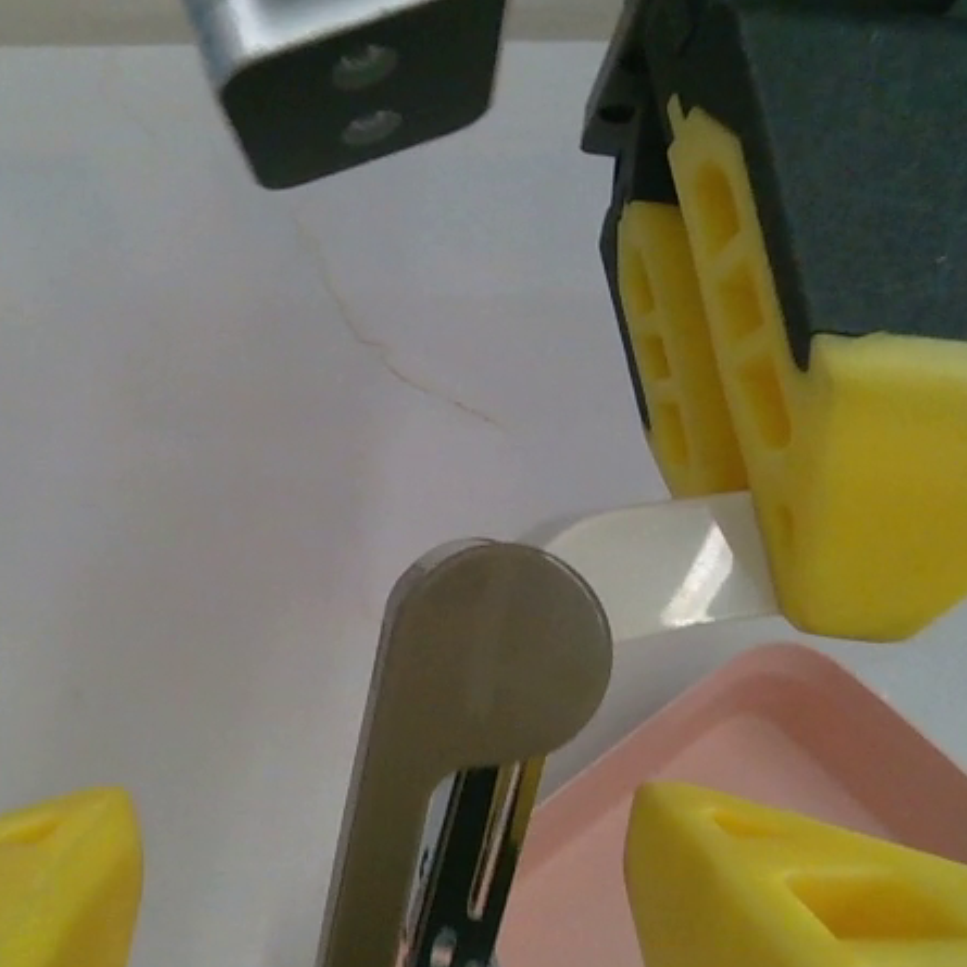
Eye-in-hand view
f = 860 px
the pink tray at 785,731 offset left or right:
right: 13cm
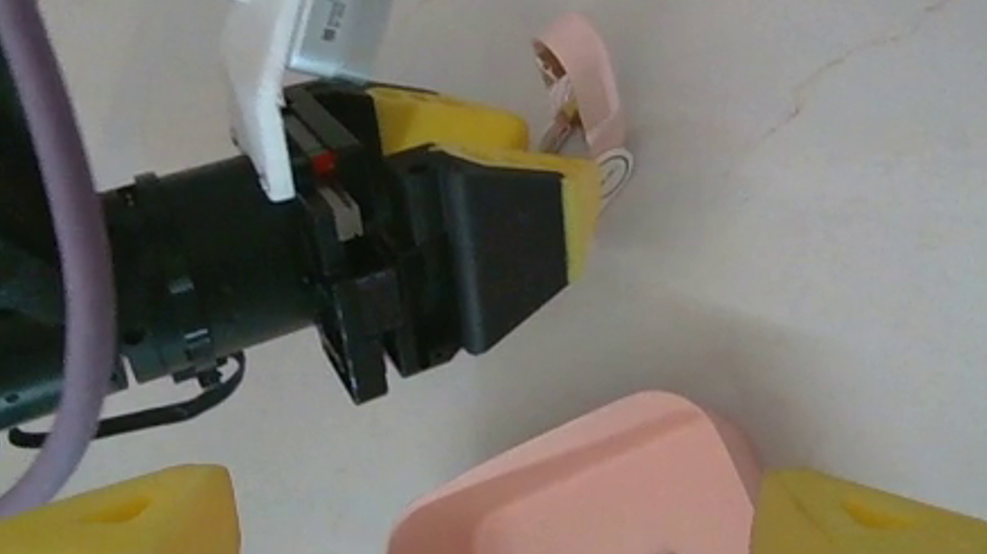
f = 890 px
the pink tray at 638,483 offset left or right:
right: 5cm
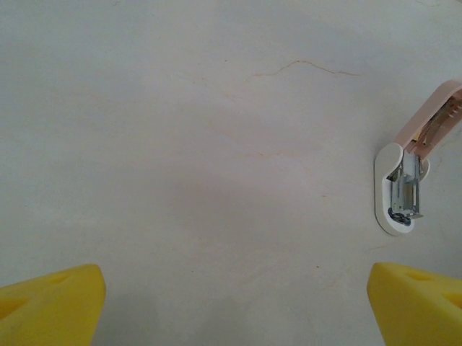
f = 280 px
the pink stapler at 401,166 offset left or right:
right: 12cm
